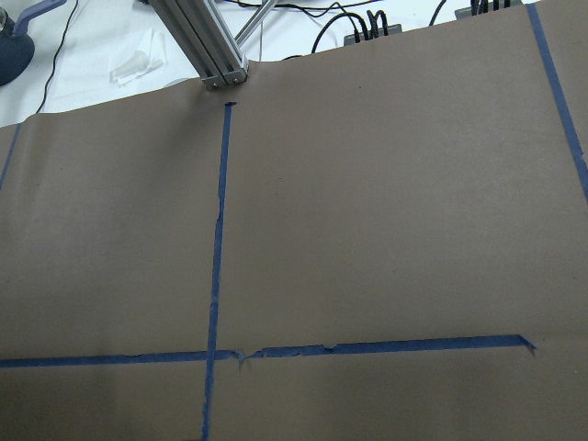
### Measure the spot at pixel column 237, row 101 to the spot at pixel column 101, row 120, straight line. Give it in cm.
About 23.4 centimetres

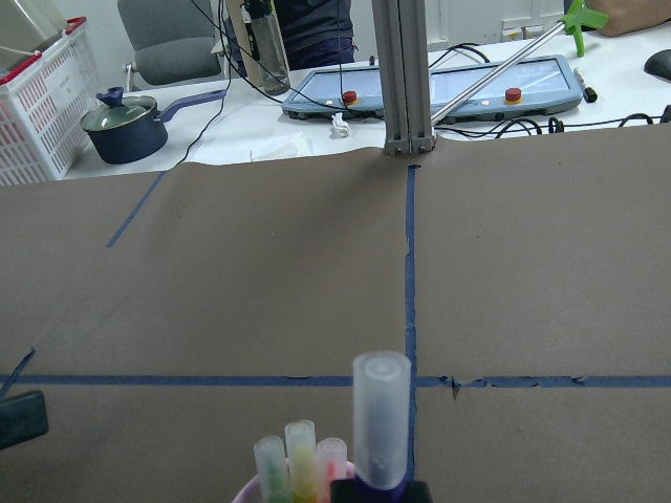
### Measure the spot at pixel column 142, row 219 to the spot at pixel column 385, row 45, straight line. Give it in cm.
About 40.3 centimetres

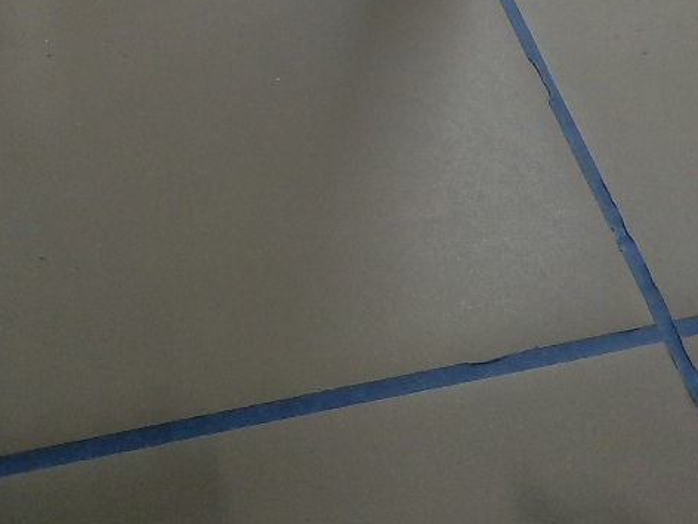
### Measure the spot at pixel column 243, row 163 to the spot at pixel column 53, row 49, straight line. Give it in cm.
About 16.0 centimetres

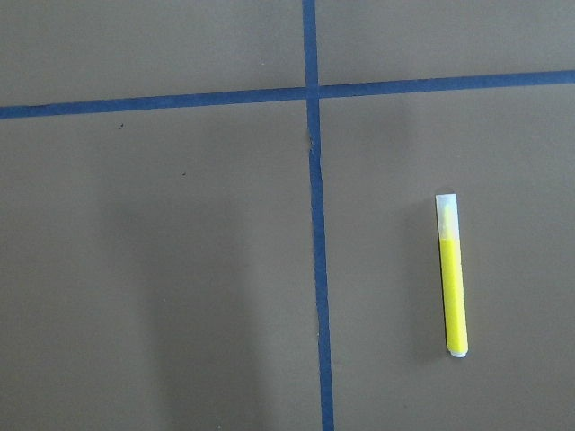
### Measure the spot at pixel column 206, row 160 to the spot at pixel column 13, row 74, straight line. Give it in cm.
About 17.6 centimetres

